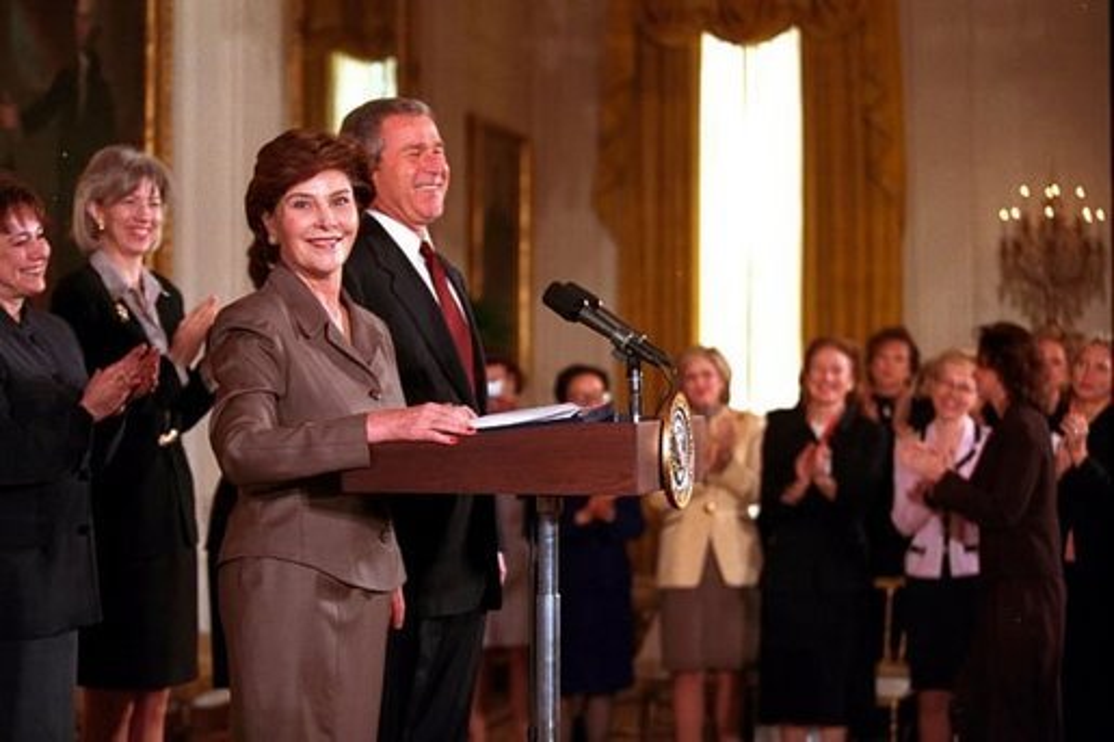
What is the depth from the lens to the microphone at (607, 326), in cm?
674.3
